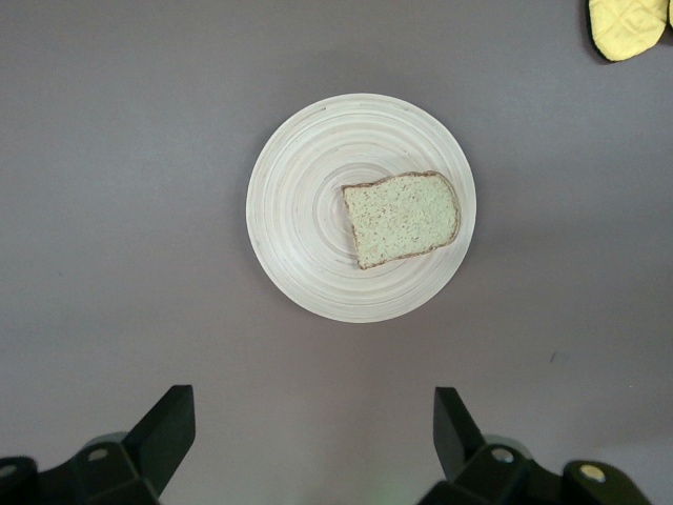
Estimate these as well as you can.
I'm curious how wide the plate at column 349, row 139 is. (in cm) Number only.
30.1
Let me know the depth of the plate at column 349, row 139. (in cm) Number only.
53.3
